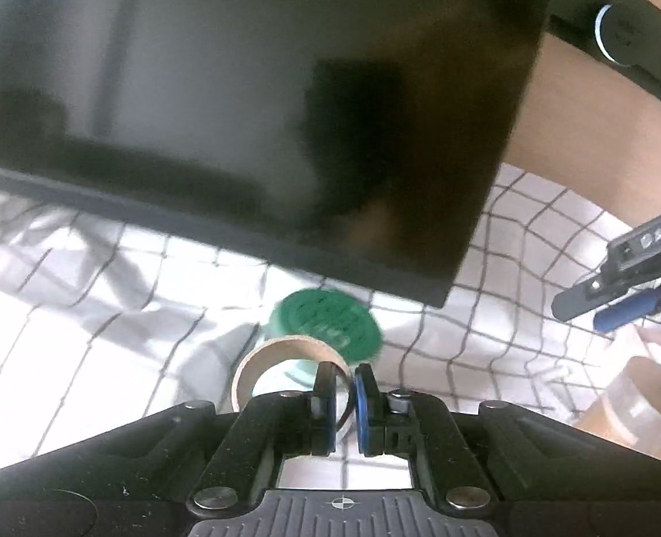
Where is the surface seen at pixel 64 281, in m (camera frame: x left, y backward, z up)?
(0.201, -0.278, -0.009)

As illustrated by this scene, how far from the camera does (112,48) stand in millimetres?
217

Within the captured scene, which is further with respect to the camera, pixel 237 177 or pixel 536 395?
pixel 536 395

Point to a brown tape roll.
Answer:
(281, 355)

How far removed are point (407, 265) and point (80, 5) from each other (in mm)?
278

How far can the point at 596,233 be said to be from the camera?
14.06 inches

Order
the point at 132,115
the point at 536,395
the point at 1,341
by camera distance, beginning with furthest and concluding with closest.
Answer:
the point at 536,395 → the point at 132,115 → the point at 1,341

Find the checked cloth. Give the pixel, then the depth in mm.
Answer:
(26,322), 209 mm

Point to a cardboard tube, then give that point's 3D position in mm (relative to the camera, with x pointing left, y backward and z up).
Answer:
(637, 405), at (-217, -234, -97)

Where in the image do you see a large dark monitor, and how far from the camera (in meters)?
(226, 65), 0.224 meters

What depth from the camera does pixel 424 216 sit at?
25.7 cm

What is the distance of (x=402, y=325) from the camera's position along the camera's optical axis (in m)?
0.353

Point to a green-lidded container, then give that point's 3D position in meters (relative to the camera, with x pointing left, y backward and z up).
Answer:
(326, 319), at (0.002, -0.253, -0.030)

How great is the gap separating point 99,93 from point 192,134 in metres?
0.073

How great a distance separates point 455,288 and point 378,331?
0.140 meters

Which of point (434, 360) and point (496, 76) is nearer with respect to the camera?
point (496, 76)

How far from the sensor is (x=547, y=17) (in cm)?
20.2

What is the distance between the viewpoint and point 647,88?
12.27 inches

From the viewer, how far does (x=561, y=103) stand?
1.118 ft

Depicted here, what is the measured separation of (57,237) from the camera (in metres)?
0.305

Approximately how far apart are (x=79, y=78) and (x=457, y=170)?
0.819 feet

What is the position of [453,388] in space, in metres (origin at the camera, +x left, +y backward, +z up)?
(-0.105, -0.347, -0.103)
